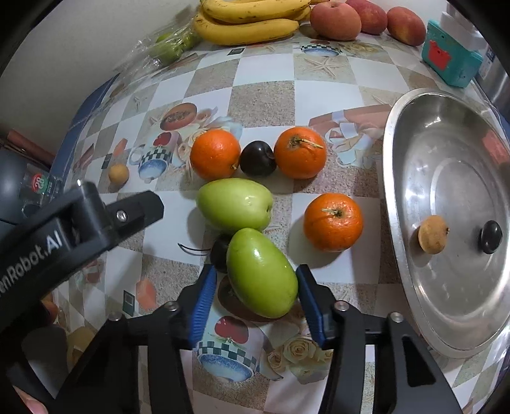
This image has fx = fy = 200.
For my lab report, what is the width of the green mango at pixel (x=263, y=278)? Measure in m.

0.035m

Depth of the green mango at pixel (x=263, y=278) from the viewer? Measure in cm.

9.7cm

